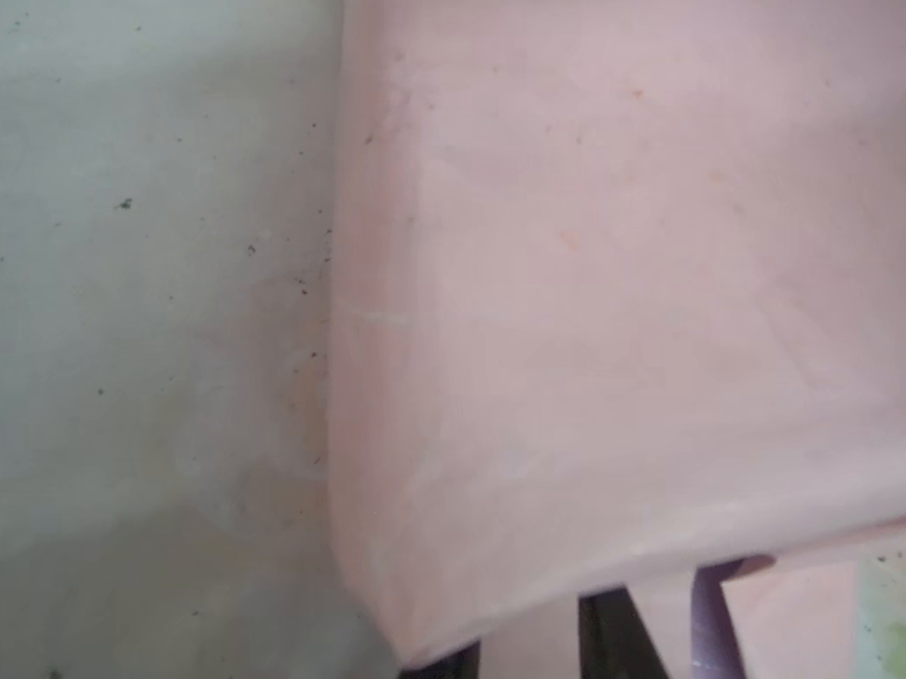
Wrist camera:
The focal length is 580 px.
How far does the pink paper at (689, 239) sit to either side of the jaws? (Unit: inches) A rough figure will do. 1 right
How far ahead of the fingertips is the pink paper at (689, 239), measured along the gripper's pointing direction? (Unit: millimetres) 16
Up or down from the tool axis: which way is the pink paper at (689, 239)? up
